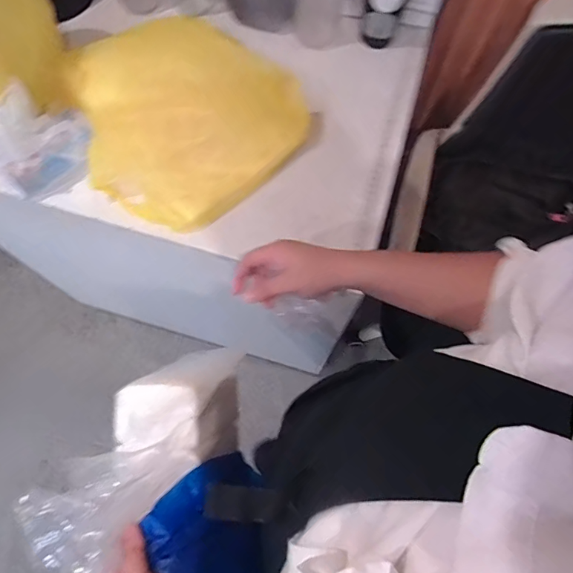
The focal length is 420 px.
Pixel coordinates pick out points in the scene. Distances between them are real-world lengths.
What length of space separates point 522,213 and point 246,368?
2.625 ft

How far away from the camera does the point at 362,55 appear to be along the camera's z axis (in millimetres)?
695

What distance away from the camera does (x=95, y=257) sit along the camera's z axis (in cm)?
90.1

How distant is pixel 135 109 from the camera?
595 mm

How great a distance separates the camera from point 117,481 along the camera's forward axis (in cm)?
37.3

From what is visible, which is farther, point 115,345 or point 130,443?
point 115,345

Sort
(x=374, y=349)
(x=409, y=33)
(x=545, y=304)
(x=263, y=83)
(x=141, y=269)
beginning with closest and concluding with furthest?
(x=545, y=304)
(x=263, y=83)
(x=409, y=33)
(x=141, y=269)
(x=374, y=349)

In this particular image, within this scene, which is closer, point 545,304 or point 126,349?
point 545,304

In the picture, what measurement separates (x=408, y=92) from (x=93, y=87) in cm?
46.9

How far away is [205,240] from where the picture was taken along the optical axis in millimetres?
582

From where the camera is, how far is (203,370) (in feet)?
4.120

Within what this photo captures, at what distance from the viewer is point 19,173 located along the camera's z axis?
1.907 ft

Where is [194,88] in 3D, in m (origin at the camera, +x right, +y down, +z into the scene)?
(-0.128, -0.275, 0.586)

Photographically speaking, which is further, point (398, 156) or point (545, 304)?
point (398, 156)

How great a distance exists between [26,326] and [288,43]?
1.144 metres

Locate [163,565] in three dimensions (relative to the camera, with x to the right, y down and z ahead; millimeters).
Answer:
(-104, 236, 356)

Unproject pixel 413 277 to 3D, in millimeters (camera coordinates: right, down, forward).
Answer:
(119, -9, 397)

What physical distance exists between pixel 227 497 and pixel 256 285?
0.193m

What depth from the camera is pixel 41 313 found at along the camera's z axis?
1315 millimetres

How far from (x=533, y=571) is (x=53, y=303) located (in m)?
1.428

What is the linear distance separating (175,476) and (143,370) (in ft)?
3.197

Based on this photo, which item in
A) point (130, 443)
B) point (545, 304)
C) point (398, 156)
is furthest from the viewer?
point (398, 156)

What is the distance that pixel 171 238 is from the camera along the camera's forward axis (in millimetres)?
583
